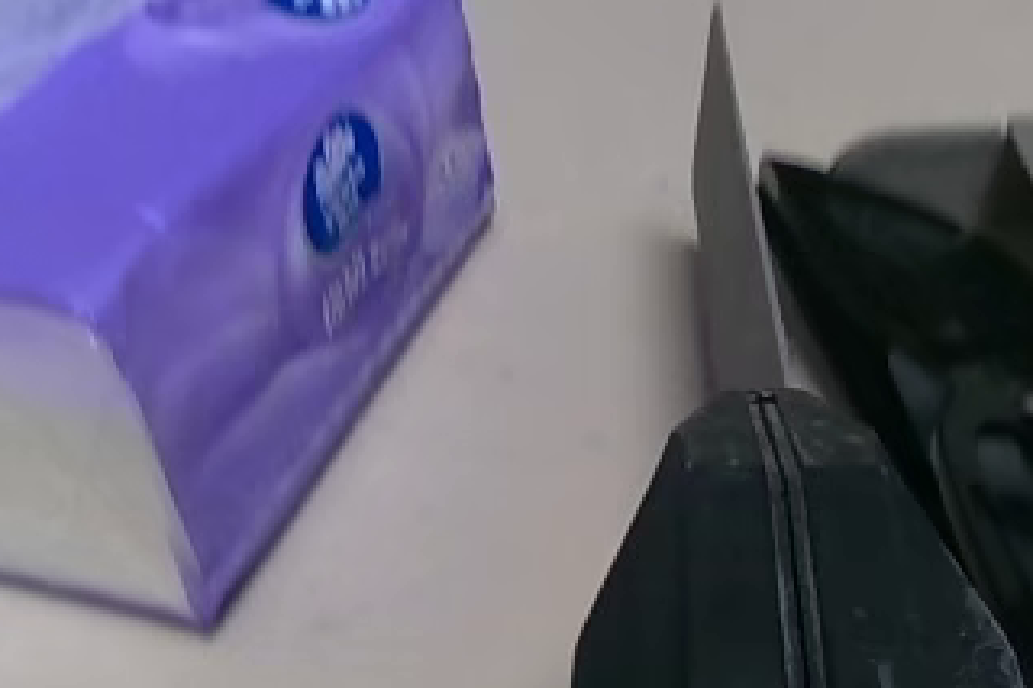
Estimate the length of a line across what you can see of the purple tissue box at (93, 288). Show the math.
Actual size ≈ 8.5 cm
Edges: (20, 101), (220, 612)
Size in pixels = √((220 - 20)² + (612 - 101)²) = 549 px
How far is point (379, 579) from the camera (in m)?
0.207
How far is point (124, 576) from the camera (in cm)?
19.5
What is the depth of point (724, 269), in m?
0.215
